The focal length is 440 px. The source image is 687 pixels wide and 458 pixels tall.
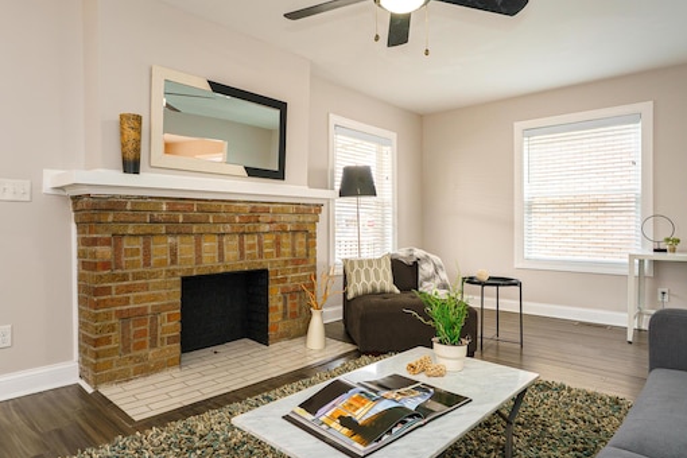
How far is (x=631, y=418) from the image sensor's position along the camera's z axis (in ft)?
5.12

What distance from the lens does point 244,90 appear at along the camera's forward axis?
11.1 ft

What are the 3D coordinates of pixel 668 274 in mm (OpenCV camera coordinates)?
(3073, 425, 4399)

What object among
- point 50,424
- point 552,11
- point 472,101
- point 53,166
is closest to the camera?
point 50,424

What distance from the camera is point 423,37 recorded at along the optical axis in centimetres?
350

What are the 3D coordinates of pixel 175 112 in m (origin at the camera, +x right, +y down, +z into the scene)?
(-1.17, -0.81, 2.95)

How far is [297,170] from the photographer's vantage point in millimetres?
3850

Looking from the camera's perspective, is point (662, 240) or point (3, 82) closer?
point (3, 82)

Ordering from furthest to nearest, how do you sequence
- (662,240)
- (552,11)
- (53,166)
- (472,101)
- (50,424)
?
(472,101) > (662,240) > (552,11) > (53,166) > (50,424)

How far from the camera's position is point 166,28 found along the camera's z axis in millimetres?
2915

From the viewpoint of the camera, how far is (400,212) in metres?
5.60

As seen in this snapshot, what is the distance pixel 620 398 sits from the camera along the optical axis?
8.67 feet

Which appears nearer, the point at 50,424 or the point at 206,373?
the point at 50,424

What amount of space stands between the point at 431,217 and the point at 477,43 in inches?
104

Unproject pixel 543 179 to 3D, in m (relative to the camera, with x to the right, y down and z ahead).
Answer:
(2.24, -0.56, 5.10)

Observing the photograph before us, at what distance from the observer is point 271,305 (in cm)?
361

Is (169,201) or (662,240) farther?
(662,240)

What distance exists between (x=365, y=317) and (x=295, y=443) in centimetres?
209

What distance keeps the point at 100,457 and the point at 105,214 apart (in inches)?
53.4

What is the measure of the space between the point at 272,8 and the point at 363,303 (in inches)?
89.9

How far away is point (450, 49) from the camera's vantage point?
3749 mm

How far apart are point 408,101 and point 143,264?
3723 millimetres

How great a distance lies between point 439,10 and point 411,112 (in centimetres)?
270
